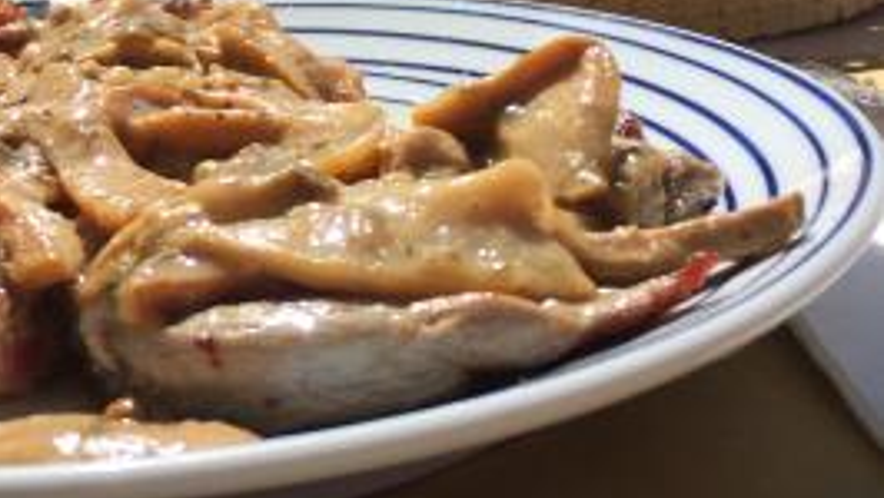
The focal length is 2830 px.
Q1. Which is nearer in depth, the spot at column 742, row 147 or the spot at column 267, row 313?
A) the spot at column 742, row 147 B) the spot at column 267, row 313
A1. B

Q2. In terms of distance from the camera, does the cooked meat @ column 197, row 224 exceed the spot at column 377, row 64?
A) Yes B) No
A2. B

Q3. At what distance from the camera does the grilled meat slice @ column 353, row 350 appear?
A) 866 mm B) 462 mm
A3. B

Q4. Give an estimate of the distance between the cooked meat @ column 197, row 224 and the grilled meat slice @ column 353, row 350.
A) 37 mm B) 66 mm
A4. A

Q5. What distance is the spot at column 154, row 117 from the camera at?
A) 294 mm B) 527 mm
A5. B

